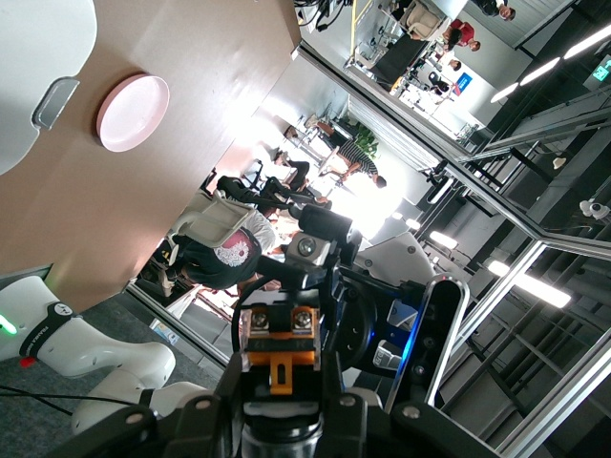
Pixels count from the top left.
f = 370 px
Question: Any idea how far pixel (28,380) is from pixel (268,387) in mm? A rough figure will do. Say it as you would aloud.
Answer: One thousand one hundred sixty-one millimetres

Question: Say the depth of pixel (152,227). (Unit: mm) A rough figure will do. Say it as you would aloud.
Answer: One thousand three hundred thirty-three millimetres

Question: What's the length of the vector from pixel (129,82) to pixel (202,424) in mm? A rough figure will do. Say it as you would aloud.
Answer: Seven hundred fifty-six millimetres

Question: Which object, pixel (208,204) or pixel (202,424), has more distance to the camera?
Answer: Pixel (208,204)

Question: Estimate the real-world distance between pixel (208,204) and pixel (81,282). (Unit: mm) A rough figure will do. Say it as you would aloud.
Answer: One thousand two hundred ninety-one millimetres

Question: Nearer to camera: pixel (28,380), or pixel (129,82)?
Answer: Pixel (129,82)

